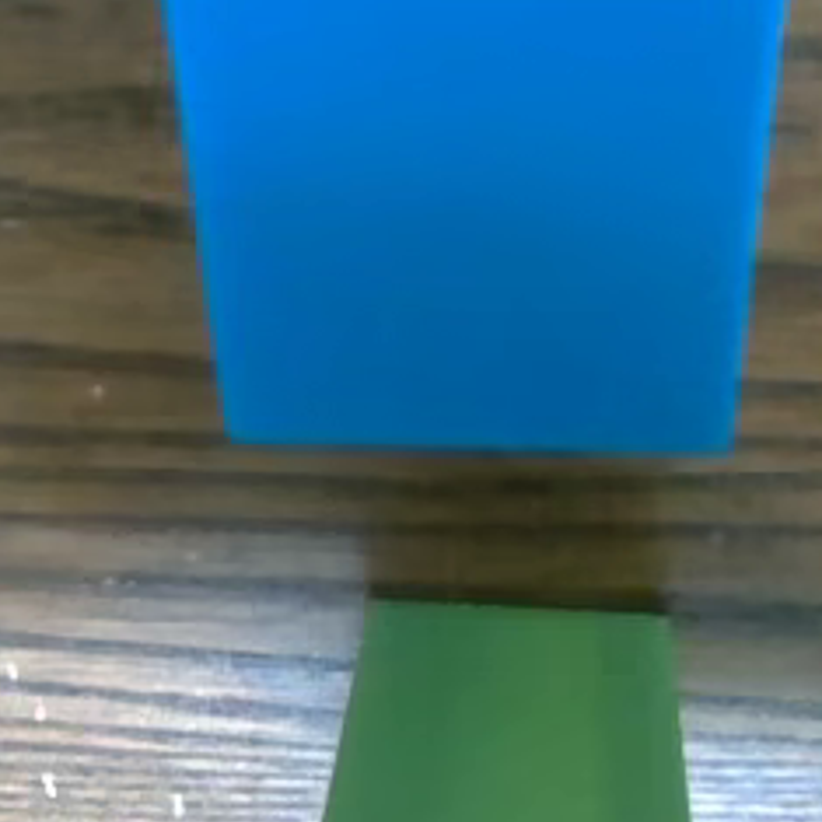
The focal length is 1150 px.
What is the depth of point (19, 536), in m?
0.098
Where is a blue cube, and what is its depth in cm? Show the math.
Position in the image: (480, 12)
Opposite edges: (187, 146), (767, 146)
Apparent size = 767 - 187 = 580 px
Actual size ≈ 2.5 cm
Distance = focal length · actual size / apparent size = 1150 · 2.5 / 580 = 5.0 cm
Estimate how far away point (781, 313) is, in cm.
8.2
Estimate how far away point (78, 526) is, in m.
0.097
